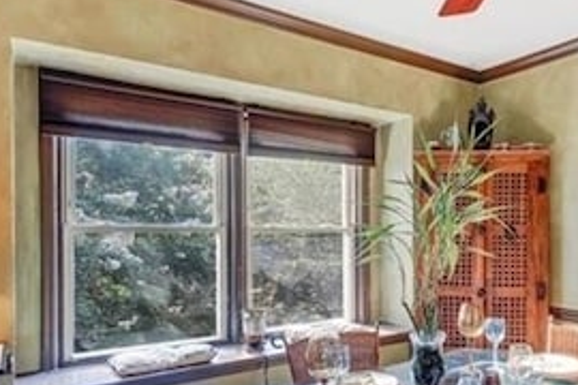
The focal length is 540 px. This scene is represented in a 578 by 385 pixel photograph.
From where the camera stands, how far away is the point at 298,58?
3179 millimetres

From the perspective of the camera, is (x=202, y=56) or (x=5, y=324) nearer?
(x=5, y=324)

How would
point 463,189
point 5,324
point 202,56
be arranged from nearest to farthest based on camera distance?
point 463,189 < point 5,324 < point 202,56

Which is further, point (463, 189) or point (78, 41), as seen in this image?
point (78, 41)

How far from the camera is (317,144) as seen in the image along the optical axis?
3.49 metres

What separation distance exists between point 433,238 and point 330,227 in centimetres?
196

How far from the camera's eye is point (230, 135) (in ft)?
10.6

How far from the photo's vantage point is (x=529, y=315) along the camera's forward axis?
3.12 metres

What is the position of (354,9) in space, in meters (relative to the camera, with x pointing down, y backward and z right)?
(-0.95, -2.99, 0.38)

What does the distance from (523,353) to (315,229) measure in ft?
5.53

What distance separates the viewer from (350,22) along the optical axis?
3175 millimetres

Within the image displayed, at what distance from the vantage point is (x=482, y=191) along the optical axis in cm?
330

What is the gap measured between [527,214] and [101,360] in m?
2.51

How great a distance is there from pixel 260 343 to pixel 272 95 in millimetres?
1379

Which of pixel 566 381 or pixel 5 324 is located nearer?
pixel 566 381

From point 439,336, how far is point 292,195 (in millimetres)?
1871

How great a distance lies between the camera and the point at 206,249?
3243mm

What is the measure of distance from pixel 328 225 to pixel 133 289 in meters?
1.23

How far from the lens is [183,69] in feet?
9.41

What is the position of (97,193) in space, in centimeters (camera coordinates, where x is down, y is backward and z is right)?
(3, -302, -90)

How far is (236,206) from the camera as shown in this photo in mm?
3277

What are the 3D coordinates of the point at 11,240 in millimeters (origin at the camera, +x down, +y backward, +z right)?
(218, -2501, -1067)

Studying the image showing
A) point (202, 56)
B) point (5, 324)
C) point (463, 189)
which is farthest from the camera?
point (202, 56)
